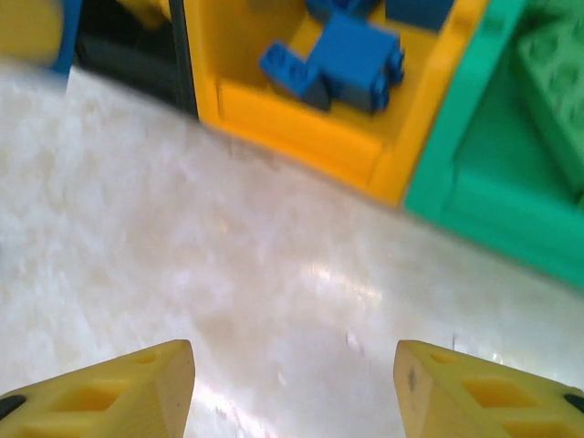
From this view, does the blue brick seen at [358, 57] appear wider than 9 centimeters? no
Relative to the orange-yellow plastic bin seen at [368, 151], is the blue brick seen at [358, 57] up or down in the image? up
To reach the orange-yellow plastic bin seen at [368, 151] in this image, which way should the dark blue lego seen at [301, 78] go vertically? down
